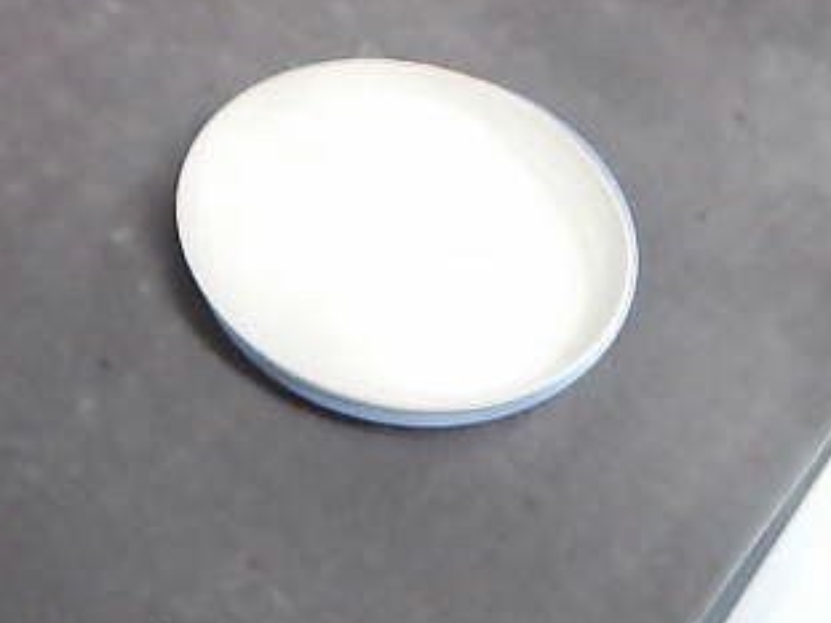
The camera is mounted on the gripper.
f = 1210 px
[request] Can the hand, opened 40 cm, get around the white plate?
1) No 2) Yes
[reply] 2) Yes
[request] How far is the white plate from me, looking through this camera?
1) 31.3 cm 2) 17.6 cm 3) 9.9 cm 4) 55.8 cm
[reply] 4) 55.8 cm
